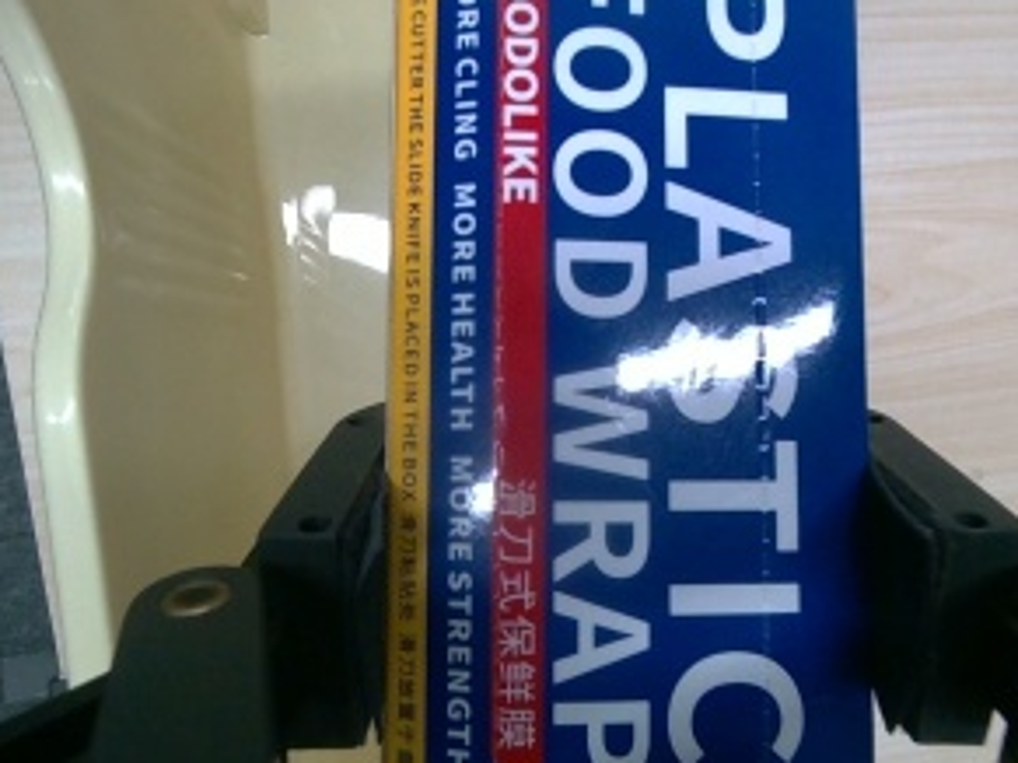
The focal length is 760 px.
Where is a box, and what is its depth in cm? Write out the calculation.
Position in the image: (624, 446)
Opposite edges: (390, 406), (862, 406)
Apparent size = 862 − 390 = 472 px
Physical size ≈ 5.3 cm
Distance from the camera = focal length × physical size / apparent size = 760 × 5.3 / 472 = 8.5 cm
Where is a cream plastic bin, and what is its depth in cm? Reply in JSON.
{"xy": [204, 92], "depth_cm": 24.7}
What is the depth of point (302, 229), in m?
0.301
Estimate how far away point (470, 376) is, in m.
0.084
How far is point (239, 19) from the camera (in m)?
0.284
